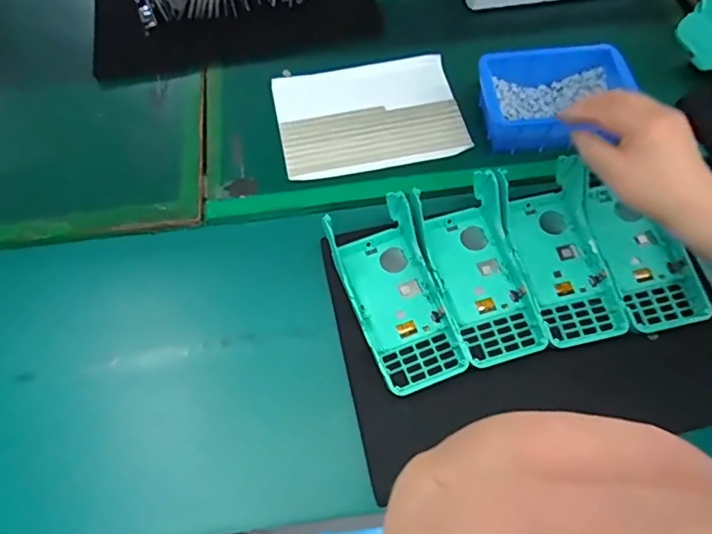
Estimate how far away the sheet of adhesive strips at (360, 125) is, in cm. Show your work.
Opposite edges: (278, 131), (457, 103)
Actual size: about 20.4 cm
Apparent size = sqrt((457 - 278)^2 + (131 - 103)^2) = 181 px
Focal length: about 510 px
Distance from the camera = focal length * actual size / apparent size = 510 * 20.4 / 181 = 57.5 cm
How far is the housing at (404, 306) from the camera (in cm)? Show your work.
Opposite edges: (327, 214), (399, 396)
Actual size: about 17.7 cm
Apparent size = sqrt((399 - 327)^2 + (396 - 214)^2) = 196 px
Distance from the camera = focal length * actual size / apparent size = 510 * 17.7 / 196 = 46.1 cm
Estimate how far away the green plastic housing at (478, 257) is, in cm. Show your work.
Opposite edges: (476, 171), (535, 352)
Actual size: about 17.4 cm
Apparent size = sqrt((535 - 476)^2 + (352 - 171)^2) = 190 px
Distance from the camera = focal length * actual size / apparent size = 510 * 17.4 / 190 = 46.7 cm
